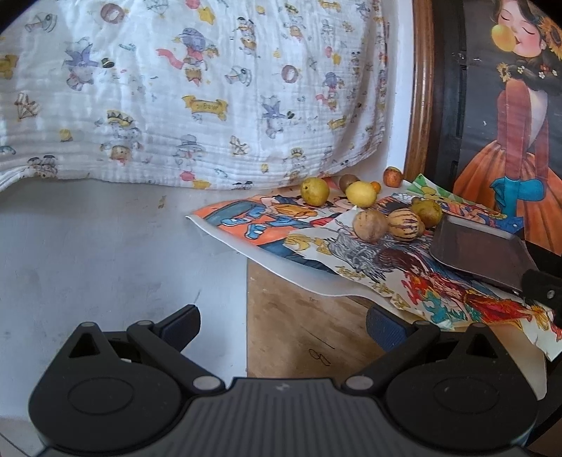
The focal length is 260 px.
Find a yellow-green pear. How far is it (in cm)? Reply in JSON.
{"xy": [314, 191], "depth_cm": 45.1}
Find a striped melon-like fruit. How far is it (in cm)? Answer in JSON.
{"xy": [404, 224], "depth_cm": 34.0}
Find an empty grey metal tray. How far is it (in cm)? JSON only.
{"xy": [481, 251], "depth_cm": 35.0}
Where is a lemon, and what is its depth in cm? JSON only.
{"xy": [360, 193], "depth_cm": 48.3}
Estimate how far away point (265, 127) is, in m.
0.393
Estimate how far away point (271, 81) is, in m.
0.366
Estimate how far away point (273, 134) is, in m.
0.407
